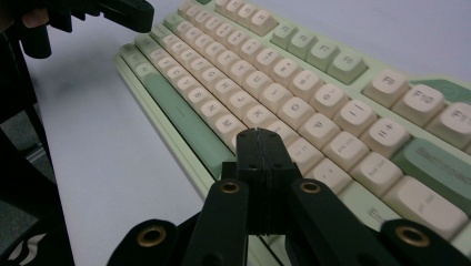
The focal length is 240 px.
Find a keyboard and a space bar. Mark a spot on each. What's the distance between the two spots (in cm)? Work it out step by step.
Keyboard: at (231, 70), depth ≈ 18.5 cm
Space bar: at (213, 152), depth ≈ 15.0 cm
Gap across the image ≈ 6.1 cm
Depth gap = 18.5 − 15.0 = 3.5 cm
Total distance = √(gap across the image² + depth gap²) = √(6.1² + 3.5²) = 7.0 cm
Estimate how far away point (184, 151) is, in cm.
16.2
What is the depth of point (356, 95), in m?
0.15
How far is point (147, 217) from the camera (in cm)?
16.6
